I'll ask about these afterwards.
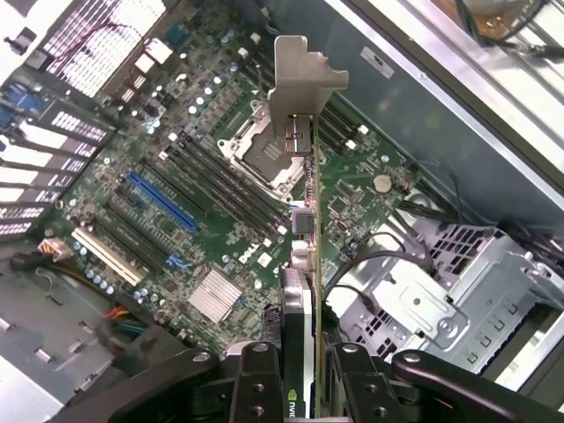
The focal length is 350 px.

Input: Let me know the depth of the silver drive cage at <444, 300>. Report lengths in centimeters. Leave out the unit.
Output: 30.6
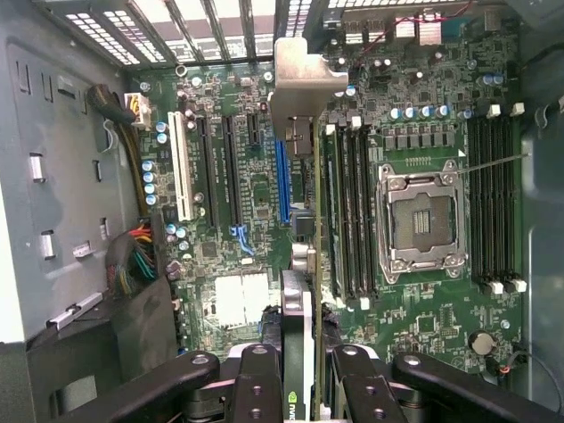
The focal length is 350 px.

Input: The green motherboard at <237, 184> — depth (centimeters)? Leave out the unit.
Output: 28.7
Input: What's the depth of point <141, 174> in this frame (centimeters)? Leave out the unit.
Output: 28.6
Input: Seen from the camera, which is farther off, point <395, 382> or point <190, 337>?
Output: point <190, 337>
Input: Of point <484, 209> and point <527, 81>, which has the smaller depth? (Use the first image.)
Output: point <484, 209>
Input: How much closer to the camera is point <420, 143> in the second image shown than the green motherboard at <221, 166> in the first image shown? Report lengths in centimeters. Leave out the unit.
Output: 8.2
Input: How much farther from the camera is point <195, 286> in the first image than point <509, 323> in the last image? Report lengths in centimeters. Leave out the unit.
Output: 6.8
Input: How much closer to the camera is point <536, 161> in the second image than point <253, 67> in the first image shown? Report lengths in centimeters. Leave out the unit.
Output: 8.7
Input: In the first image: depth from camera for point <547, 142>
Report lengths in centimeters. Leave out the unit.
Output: 41.5
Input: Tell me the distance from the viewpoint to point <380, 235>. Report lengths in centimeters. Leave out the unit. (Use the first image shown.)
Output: 38.9
